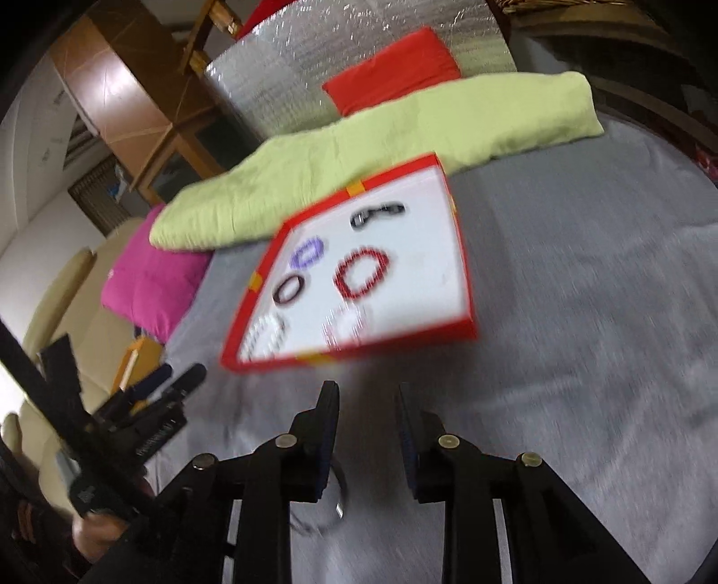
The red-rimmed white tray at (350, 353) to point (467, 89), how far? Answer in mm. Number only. 419
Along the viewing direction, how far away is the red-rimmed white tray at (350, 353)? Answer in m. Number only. 0.208
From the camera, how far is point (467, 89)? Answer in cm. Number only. 29.3
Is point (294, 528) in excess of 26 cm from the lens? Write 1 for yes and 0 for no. 0
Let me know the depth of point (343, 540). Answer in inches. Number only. 5.3
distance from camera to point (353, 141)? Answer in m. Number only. 0.373
